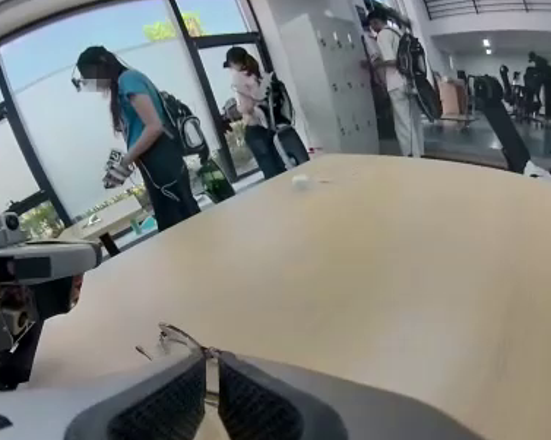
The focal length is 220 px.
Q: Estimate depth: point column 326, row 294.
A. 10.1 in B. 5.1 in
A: A.
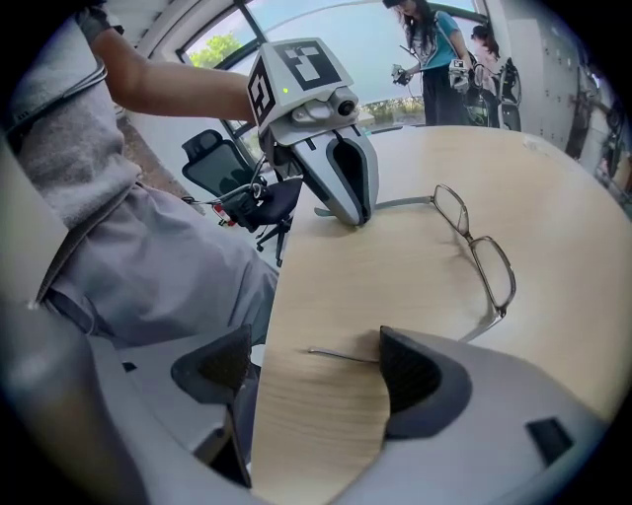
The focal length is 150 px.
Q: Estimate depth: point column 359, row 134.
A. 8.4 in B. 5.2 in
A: B.
